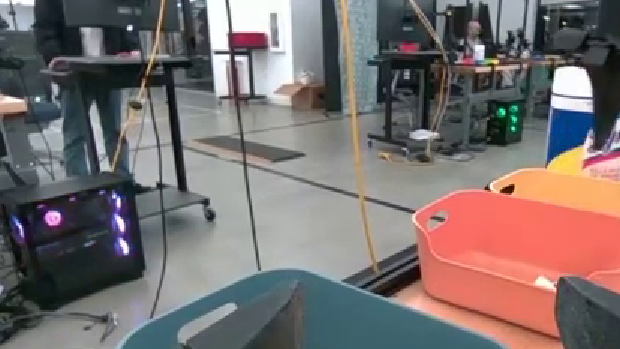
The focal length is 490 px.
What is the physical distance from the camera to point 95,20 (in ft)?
7.176

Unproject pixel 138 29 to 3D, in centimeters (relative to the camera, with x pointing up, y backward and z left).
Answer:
(63.6, -232.1, 74.2)

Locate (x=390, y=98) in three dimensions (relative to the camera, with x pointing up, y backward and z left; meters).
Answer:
(0.658, -4.201, -0.706)

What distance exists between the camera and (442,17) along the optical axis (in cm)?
433.3

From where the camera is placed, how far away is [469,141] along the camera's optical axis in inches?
164.21

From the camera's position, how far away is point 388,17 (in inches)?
164.93

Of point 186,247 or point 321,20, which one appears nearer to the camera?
point 186,247

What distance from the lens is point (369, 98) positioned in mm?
4649

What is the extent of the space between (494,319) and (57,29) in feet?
8.201

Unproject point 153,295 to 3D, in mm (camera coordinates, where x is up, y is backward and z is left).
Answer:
(-480, -1976, 604)

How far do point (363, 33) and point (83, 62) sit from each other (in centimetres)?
262.1

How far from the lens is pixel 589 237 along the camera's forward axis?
18.10 inches

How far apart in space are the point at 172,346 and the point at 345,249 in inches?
76.98

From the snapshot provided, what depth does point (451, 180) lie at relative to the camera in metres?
3.193

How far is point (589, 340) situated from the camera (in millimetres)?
82

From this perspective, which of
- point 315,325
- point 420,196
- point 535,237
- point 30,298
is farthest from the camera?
point 420,196

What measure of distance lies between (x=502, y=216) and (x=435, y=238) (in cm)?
8.7

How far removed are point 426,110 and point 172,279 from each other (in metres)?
2.794

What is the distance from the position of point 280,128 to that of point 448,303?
14.202 feet

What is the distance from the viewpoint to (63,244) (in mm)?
1921

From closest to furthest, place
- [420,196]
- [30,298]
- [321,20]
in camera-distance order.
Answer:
[30,298] → [420,196] → [321,20]

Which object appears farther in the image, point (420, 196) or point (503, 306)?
point (420, 196)
